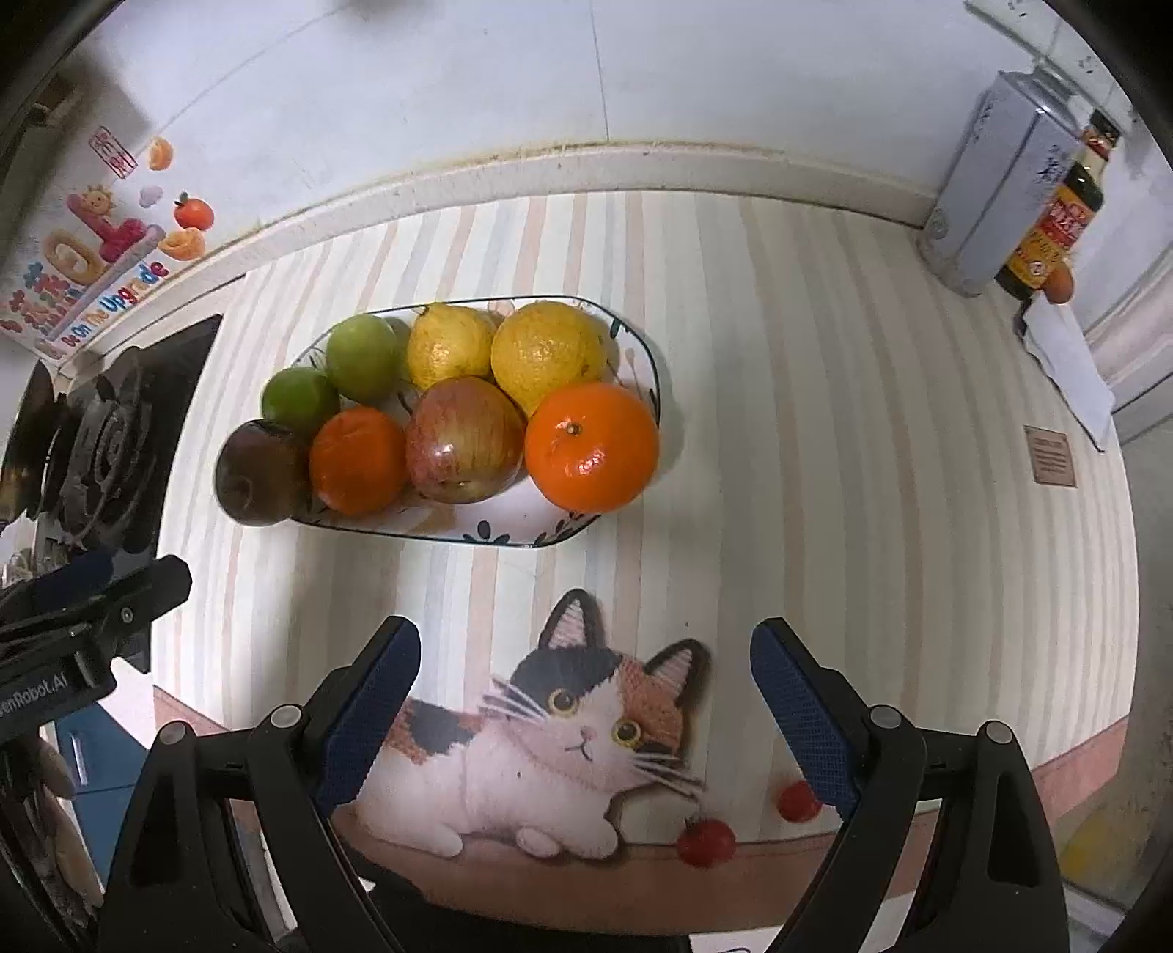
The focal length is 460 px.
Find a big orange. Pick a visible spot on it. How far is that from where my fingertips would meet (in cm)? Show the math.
Where the fingertips would meet: at (587, 623), depth ~ 12.9 cm
Big orange: at (592, 438), depth ~ 19.1 cm
Forward = object depth - fingertip depth = 19.1 - 12.9 = 6.2 cm
Right of the fingertips ~ 0.3 cm
Down from the fingertips ~ -6.2 cm
Distance = sqrt(forward**2 + right**2 + down**2) = sqrt(6.2**2 + 0.3**2 + (-6.2)**2) = 8.8 cm
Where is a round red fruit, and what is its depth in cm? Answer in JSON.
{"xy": [706, 841], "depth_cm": 18.2}
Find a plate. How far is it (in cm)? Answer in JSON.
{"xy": [515, 517], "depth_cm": 24.7}
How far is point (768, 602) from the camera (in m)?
0.233
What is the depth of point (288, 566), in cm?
27.5
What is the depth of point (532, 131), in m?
0.277
